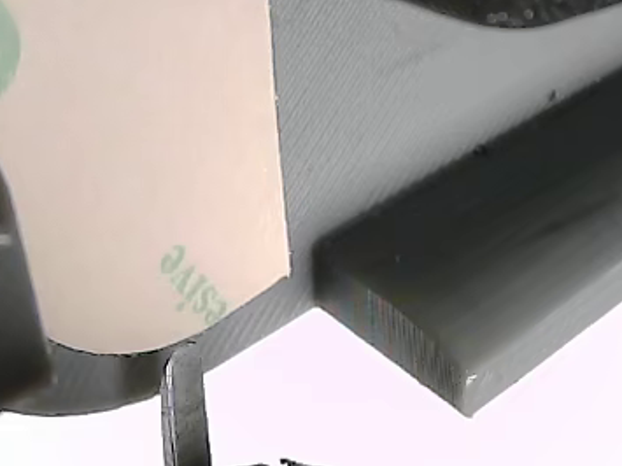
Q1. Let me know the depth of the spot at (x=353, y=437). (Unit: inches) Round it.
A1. Approximately 10in.

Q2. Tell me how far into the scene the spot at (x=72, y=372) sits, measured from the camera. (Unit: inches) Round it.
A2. Approximately 4in.

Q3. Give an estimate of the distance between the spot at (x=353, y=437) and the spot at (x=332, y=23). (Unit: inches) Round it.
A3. Approximately 6in.

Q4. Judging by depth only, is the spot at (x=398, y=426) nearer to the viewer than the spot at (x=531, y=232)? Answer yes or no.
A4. No.

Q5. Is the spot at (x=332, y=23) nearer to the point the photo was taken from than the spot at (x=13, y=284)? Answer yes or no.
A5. No.

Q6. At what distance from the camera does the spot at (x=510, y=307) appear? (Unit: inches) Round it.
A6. Approximately 5in.

